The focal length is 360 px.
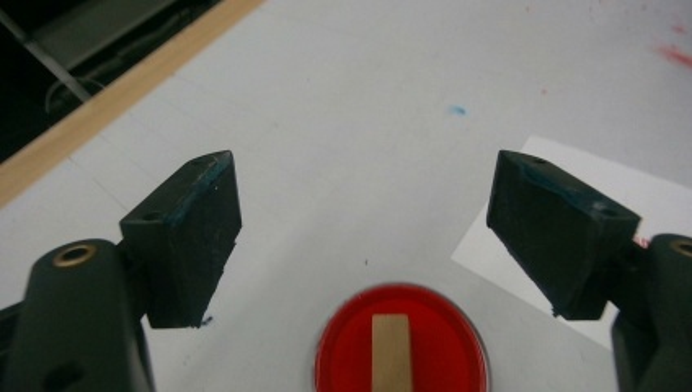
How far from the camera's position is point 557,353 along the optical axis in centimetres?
16.1

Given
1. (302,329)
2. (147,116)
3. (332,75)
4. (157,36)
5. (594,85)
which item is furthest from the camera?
(157,36)

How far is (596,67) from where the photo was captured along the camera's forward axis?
24.8 centimetres

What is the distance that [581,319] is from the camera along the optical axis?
7.9 centimetres

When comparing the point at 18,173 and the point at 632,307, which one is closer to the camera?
the point at 632,307

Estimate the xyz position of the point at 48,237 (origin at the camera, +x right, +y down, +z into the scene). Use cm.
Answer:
(-22.4, 3.1, 26.4)

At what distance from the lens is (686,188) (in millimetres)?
190

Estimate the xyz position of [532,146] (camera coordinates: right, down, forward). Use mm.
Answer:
(118, -32, 224)

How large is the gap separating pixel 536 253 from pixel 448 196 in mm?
129

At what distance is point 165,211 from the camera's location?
72 millimetres

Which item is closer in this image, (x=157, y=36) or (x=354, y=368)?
(x=354, y=368)

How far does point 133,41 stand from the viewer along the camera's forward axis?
1.457m

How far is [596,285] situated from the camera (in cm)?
7.6

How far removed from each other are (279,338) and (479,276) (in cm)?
11.1

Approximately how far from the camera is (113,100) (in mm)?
380

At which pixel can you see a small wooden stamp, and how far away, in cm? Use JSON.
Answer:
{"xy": [392, 350], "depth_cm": 14.2}

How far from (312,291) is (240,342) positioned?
1.85 inches

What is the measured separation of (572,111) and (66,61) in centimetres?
169.4
